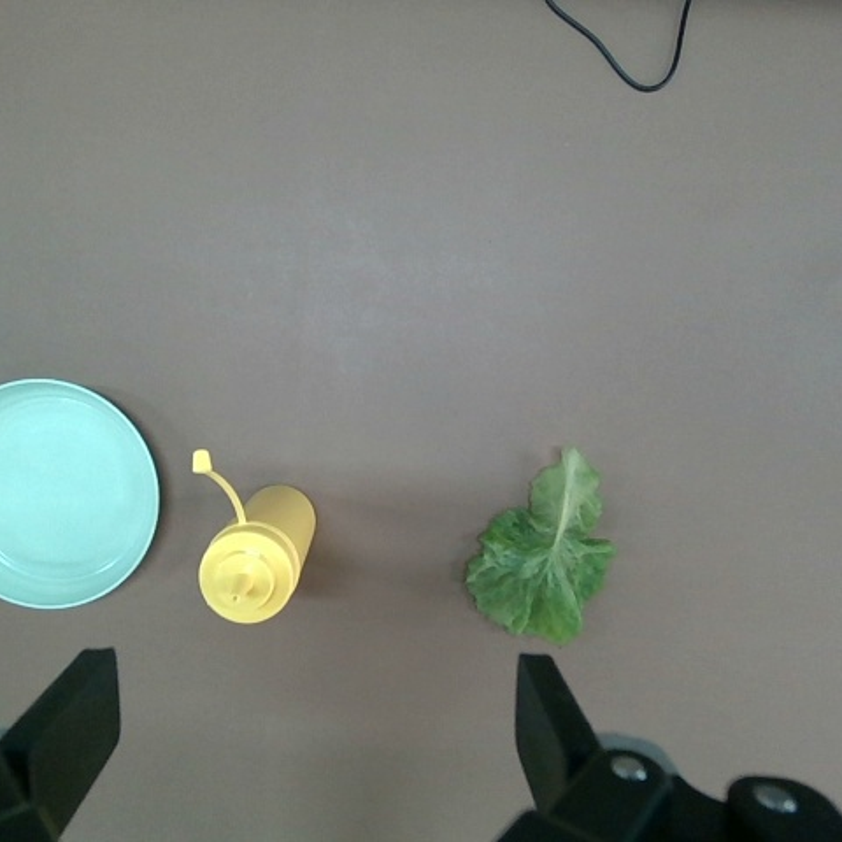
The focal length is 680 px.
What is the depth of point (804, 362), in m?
0.578
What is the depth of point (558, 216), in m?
0.571
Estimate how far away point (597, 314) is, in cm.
57.8
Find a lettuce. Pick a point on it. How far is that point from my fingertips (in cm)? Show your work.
Where the fingertips would meet: pixel (324, 671), depth ≈ 16.4 cm
Lettuce: pixel (541, 558), depth ≈ 57.8 cm
Ahead = object depth - fingertip depth = 57.8 - 16.4 = 41.4 cm
Right of the fingertips ≈ 15.7 cm
Down from the fingertips ≈ 5.5 cm
Straight-line distance = sqrt(ahead^2 + right^2 + down^2) = sqrt(41.4^2 + 15.7^2 + 5.5^2) = 44.6 cm
